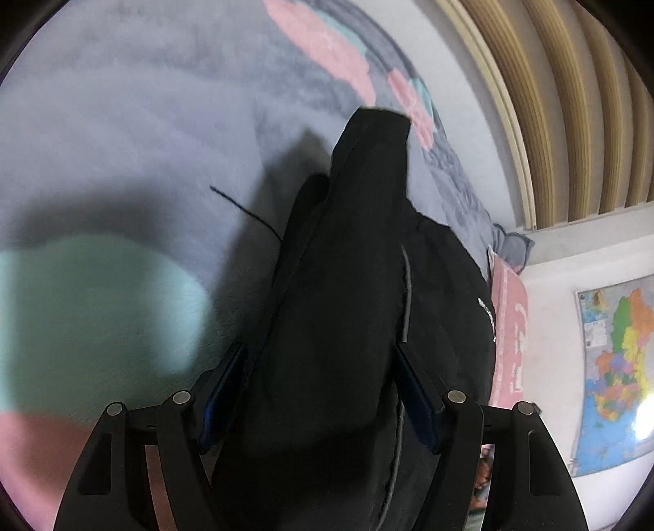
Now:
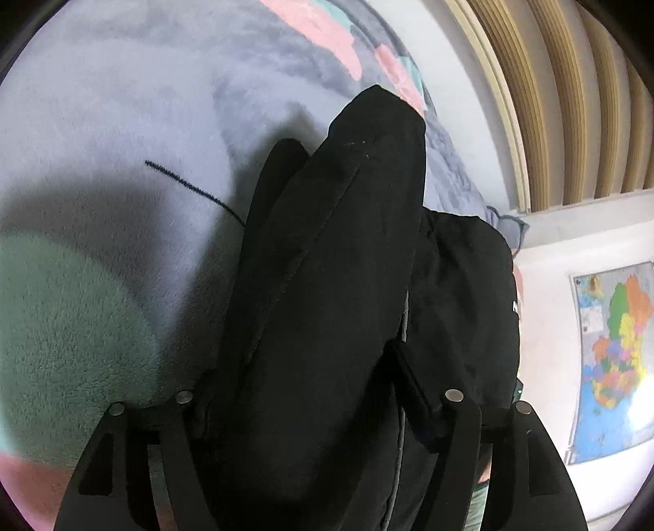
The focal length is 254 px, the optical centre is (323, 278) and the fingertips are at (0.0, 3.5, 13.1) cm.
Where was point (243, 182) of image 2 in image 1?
[283, 207]
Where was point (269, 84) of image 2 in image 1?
[299, 119]
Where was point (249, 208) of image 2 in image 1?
[285, 228]
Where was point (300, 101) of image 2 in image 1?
[319, 128]
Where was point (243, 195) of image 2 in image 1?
[282, 217]
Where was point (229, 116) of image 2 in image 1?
[269, 149]
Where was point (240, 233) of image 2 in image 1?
[277, 249]
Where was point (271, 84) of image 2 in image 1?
[300, 118]
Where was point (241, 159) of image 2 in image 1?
[281, 186]
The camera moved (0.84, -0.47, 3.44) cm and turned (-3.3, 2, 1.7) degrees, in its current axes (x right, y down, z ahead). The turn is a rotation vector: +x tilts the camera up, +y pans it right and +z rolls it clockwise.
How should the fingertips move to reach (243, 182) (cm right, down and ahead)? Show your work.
Match in image 1: (283, 207)
Lens distortion: too large to triangulate
Estimated depth ≈ 11.9 cm
Right of the camera ≈ -4.1 cm
Down from the camera ≈ -4.9 cm
From the fingertips = (right, down, depth) - fingertips = (-4.1, -4.9, 11.9) - (0.0, 3.5, 13.1) = (-4.1, -8.4, -1.2) cm
Between the fingers? no
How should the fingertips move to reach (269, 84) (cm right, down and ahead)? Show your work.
Match in image 1: (299, 119)
Lens distortion: too large to triangulate
Estimated depth ≈ 14.1 cm
Right of the camera ≈ -3.8 cm
Down from the camera ≈ -14.0 cm
From the fingertips = (right, down, depth) - fingertips = (-3.8, -14.0, 14.1) - (0.0, 3.5, 13.1) = (-3.8, -17.5, 1.0) cm
Between the fingers? no
